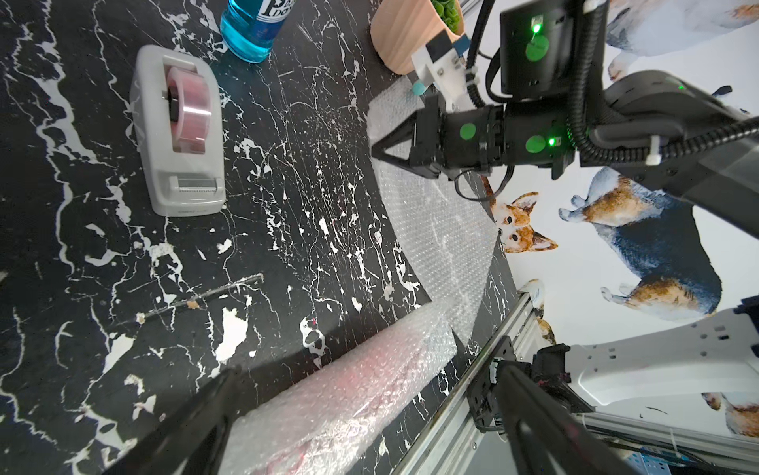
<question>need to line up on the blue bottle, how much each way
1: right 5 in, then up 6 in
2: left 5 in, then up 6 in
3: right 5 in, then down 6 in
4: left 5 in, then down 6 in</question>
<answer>2</answer>
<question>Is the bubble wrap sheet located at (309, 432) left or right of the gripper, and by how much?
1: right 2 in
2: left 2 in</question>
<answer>2</answer>
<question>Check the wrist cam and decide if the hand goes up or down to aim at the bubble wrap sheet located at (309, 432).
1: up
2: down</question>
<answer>2</answer>
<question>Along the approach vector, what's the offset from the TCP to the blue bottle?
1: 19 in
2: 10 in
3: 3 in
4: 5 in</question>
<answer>2</answer>
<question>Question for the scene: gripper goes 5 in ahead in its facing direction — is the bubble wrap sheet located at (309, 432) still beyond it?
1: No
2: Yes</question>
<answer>1</answer>
